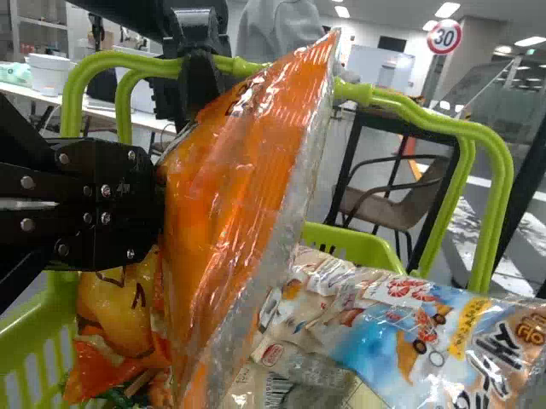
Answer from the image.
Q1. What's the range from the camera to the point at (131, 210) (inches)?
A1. 6

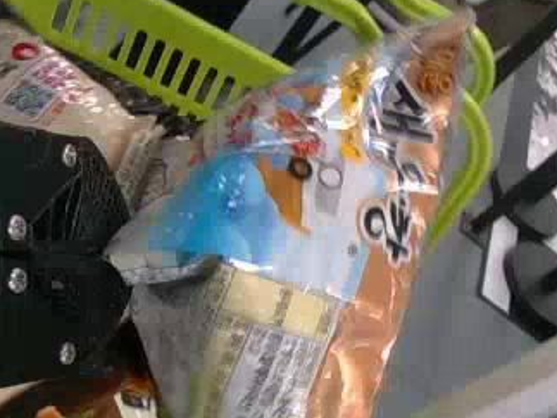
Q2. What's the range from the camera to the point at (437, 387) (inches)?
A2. 62

